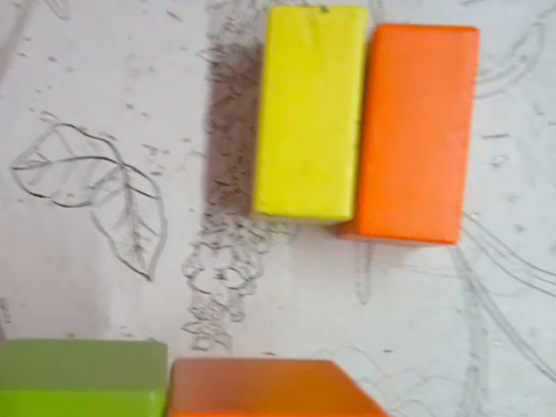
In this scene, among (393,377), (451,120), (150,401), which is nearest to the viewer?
(150,401)

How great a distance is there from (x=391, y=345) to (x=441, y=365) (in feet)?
0.059

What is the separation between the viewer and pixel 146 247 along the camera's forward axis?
0.653 feet

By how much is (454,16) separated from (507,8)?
0.67 inches

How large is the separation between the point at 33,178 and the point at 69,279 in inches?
1.52

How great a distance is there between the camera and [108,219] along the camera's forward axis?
19.9cm

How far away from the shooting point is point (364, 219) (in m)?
0.175

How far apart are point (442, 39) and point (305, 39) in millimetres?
39

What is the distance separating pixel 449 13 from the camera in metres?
0.214

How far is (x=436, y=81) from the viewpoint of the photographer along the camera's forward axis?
0.180 metres

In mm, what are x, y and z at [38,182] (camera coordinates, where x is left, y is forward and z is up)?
(91, 199, 10)

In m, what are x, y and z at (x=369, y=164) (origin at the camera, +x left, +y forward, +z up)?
(-0.025, 0.177, 0.011)

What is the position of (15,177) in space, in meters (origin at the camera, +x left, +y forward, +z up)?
(0.100, 0.198, 0.011)

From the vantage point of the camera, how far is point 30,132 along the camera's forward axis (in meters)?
0.200

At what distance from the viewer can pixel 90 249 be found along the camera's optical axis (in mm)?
198

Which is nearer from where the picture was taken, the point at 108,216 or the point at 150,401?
the point at 150,401

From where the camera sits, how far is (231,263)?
20.0cm

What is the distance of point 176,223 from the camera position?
0.201m

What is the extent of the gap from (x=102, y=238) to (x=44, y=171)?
0.107ft

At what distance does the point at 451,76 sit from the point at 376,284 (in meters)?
0.067

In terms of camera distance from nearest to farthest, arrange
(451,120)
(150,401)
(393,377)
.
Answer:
(150,401) < (451,120) < (393,377)

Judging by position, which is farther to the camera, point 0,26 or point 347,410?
point 0,26
